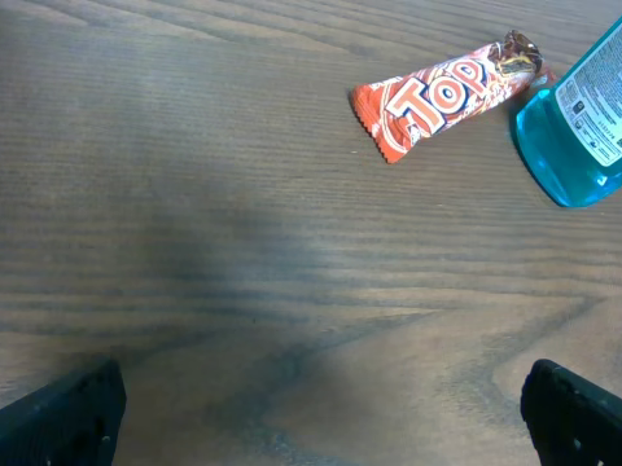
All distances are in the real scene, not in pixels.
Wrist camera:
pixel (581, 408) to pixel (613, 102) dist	21.0 centimeters
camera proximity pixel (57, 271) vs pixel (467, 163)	pixel (57, 271)
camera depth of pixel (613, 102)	21.9 centimeters
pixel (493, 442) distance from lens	18.9 centimeters
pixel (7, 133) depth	20.0 centimeters
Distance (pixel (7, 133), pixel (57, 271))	7.6 centimeters
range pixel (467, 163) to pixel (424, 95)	5.1 centimeters
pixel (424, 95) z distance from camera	25.6 centimeters
